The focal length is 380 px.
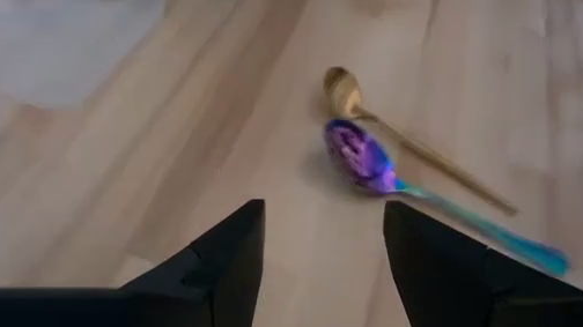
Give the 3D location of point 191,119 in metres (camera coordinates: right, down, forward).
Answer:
(-0.064, -0.028, 0.241)

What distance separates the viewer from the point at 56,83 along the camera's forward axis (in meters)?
0.226

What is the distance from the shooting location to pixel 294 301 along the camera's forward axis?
0.683ft

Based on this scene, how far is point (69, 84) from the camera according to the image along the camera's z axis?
228 mm

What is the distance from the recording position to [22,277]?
0.179 m

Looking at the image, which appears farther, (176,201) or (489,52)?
(489,52)

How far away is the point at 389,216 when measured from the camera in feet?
0.339

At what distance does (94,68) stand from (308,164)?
0.493ft

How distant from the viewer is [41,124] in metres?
0.213

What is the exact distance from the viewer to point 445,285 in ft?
0.237

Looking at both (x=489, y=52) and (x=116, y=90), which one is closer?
(x=116, y=90)

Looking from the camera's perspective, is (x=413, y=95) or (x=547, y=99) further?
(x=547, y=99)

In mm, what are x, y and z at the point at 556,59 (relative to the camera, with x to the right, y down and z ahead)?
(285, -112, 391)

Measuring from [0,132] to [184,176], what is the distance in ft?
0.330

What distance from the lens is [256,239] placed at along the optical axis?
90mm

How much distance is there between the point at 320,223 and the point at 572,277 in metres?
0.194

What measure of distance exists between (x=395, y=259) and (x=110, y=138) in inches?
7.34

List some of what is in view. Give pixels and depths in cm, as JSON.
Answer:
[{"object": "iridescent purple spoon", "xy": [363, 161], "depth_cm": 23.4}, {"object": "gold spoon", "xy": [342, 88], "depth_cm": 26.3}]
